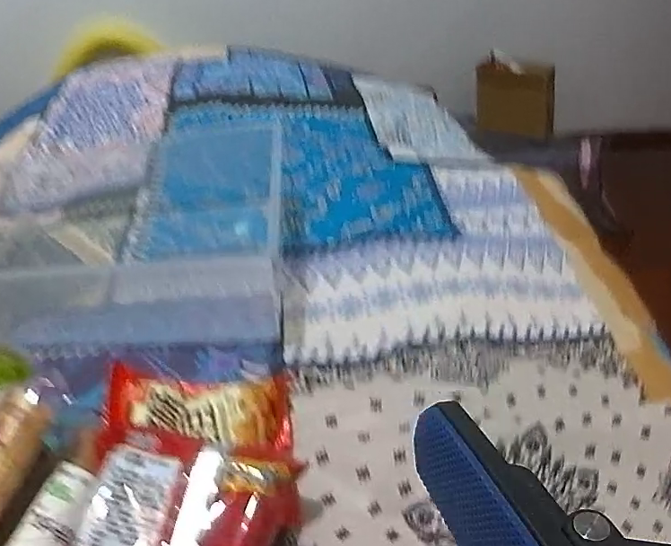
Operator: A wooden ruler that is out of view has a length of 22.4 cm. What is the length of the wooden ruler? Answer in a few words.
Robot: 22.4 cm
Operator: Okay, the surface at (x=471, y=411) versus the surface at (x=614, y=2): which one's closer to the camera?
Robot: surface at (x=471, y=411)
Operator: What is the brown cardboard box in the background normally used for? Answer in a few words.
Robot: Storing or shipping items
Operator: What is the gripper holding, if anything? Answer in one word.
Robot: Nothing
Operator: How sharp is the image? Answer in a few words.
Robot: Somewhat blurry
